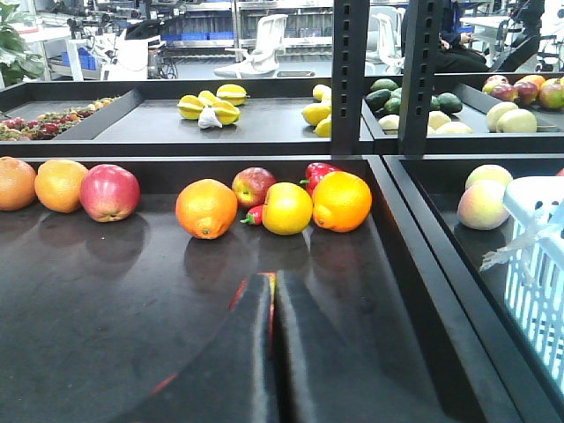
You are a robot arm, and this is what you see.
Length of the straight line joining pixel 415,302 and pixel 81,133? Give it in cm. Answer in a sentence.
Pixel 415,302 and pixel 81,133 sit about 99.1 cm from each other.
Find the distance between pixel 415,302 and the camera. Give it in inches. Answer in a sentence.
From the lens, pixel 415,302 is about 19.2 in away.
